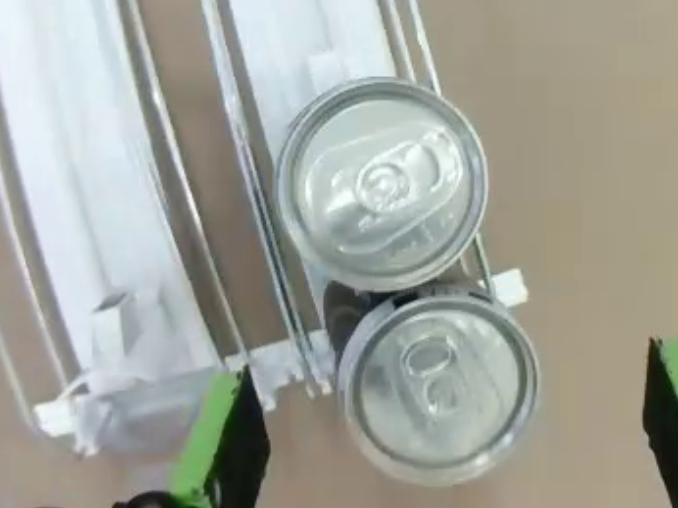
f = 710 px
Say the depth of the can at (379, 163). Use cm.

about 18.3 cm

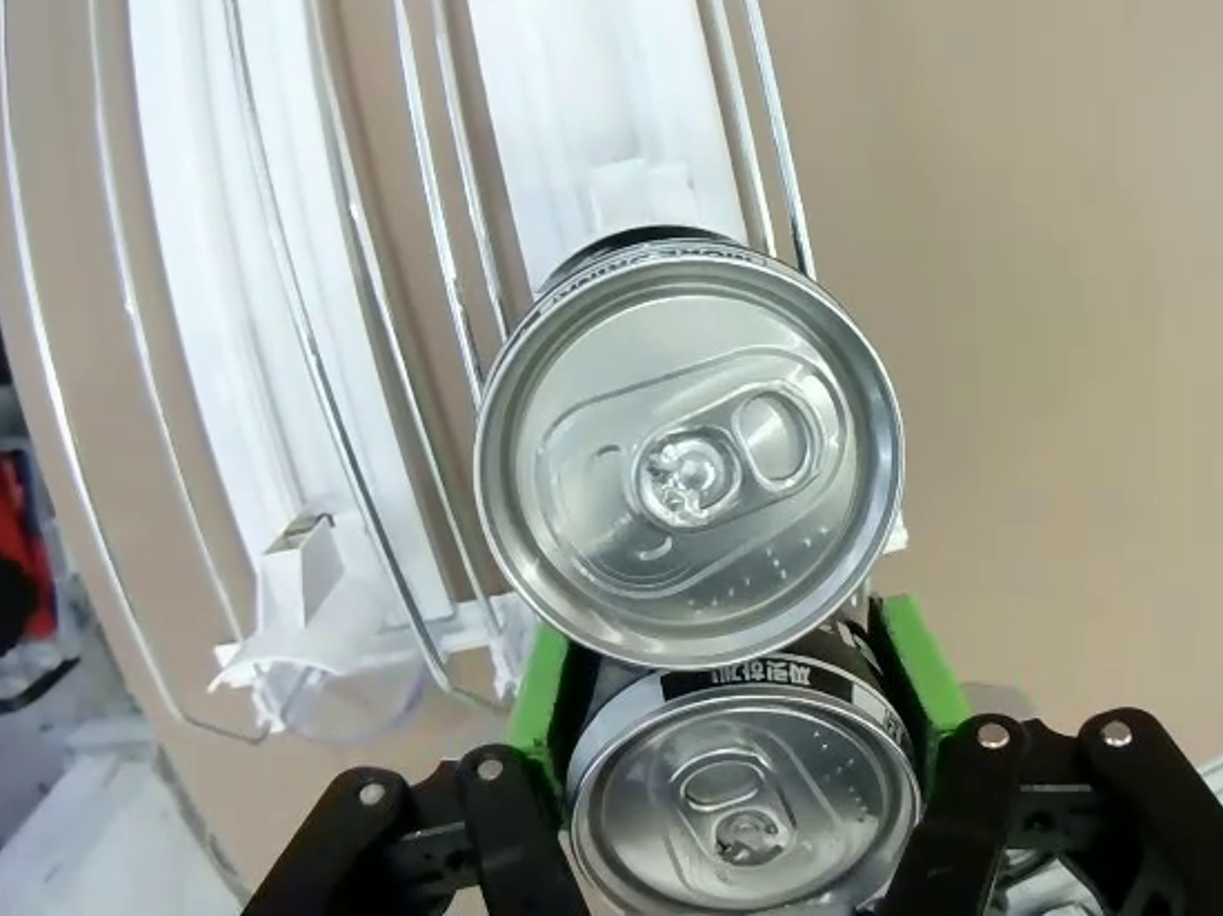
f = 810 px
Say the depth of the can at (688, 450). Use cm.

about 10.2 cm

